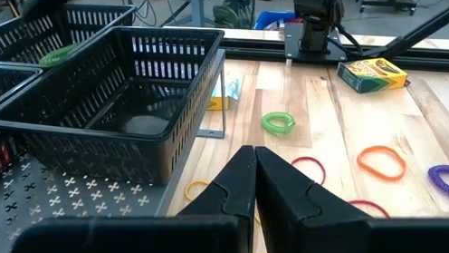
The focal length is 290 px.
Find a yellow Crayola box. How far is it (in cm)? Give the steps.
Pixel: (372, 75)
Endpoints: (342, 79), (403, 71)
Size in the image = √((403 - 342)² + (79 - 71)²) = 62 px
Physical size ≈ 10.9 cm
Distance = focal length · physical size / size in the image = 290 · 10.9 / 62 = 51.0 cm
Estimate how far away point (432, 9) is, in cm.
344.2
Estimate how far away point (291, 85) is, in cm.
55.6
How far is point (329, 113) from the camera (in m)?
0.483
